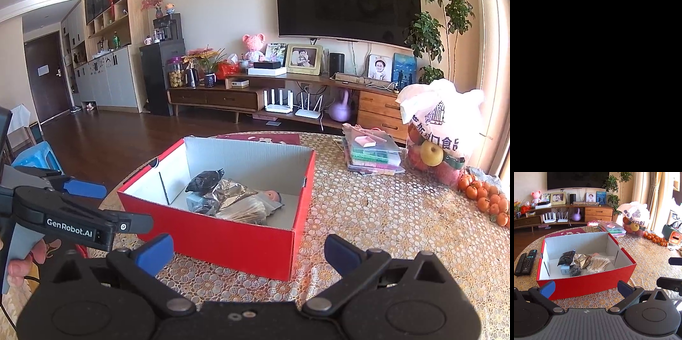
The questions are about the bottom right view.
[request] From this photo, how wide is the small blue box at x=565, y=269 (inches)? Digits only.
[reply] 1.3
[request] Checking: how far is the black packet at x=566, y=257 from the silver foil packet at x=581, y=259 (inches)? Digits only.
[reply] 2.6
